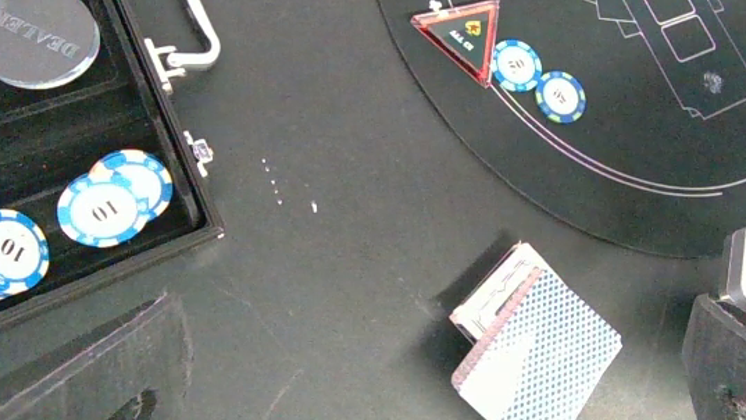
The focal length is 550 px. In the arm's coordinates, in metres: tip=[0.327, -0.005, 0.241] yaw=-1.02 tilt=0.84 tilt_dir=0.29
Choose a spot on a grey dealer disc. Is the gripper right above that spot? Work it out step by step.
Grey dealer disc: pixel (40, 28)
Spot straight below the gripper: (324, 338)
Gap right in the image ≈ -0.170 m
Gap up in the image ≈ 0.159 m
Image right, in the arm's axes = (cos(yaw), sin(yaw)) = (cos(-1.02), sin(-1.02)) = (0.523, -0.852)
Image up, in the arm's axes = (-sin(yaw), cos(yaw)) = (0.852, 0.523)
Move = gap right × image right + gap up × image up = -0.170 × (0.523, -0.852) + 0.159 × (0.852, 0.523) = (0.047, 0.228) m
Goal = tip + move = (0.327, -0.005) + (0.047, 0.228) = (0.374, 0.223) m
Distance to move = √(0.047² + 0.228²) = 0.233 m
Lined up (within 0.02 m)? 0.233 ≥ 0.02, so no
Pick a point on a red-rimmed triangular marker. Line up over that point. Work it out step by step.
Red-rimmed triangular marker: pixel (461, 31)
Spot straight below the gripper: (324, 338)
Gap right in the image ≈ 0.079 m
Gap up in the image ≈ 0.206 m
Image right, in the arm's axes = (cos(yaw), sin(yaw)) = (cos(-1.02), sin(-1.02)) = (0.523, -0.852)
Image up, in the arm's axes = (-sin(yaw), cos(yaw)) = (0.852, 0.523)
Move = gap right × image right + gap up × image up = 0.079 × (0.523, -0.852) + 0.206 × (0.852, 0.523) = (0.217, 0.040) m
Goal = tip + move = (0.327, -0.005) + (0.217, 0.040) = (0.544, 0.035) m
Distance to move = √(0.217² + 0.040²) = 0.221 m
Lined up before moving (within 0.02 m)? 0.221 ≥ 0.02, so no
